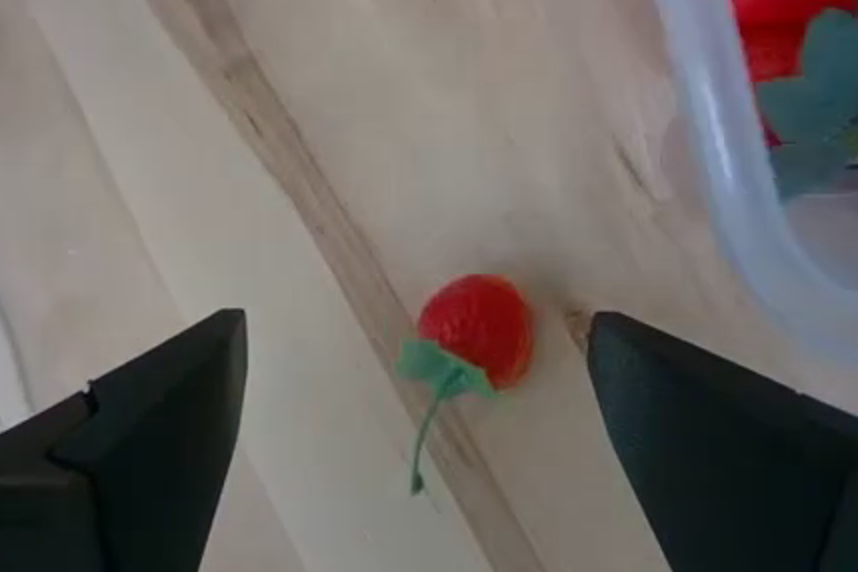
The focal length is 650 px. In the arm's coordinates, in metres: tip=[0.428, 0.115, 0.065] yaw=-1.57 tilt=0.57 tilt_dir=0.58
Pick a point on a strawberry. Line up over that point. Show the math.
Strawberry: at (469, 357)
Where the gripper would land: (461, 328)
Gap right in the image ≈ 0.001 m
Gap up in the image ≈ -0.006 m
Image right, in the arm's axes = (cos(yaw), sin(yaw)) = (cos(-1.57), sin(-1.57)) = (0.001, -1.000)
Image up, in the arm's axes = (-sin(yaw), cos(yaw)) = (1.000, 0.001)
Move = gap right × image right + gap up × image up = 0.001 × (0.001, -1.000) + (-0.006) × (1.000, 0.001) = (-0.006, -0.001) m
New position = tip + move = (0.428, 0.115) + (-0.006, -0.001) = (0.422, 0.114) m
Length of the move = √((-0.006)² + (-0.001)²) = 0.006 m
Lined up before moving (within 0.02 m)? 0.006 < 0.02, so yes
